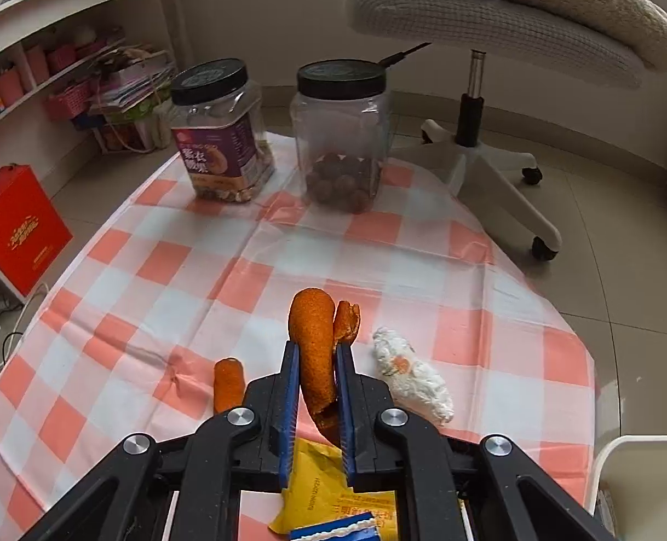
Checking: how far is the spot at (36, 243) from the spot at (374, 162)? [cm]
96.4 cm
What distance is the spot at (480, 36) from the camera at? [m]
0.290 m
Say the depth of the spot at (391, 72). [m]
1.032 m
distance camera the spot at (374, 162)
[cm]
35.4 cm
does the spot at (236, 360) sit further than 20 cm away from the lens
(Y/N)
Y
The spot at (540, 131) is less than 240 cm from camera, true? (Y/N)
Y
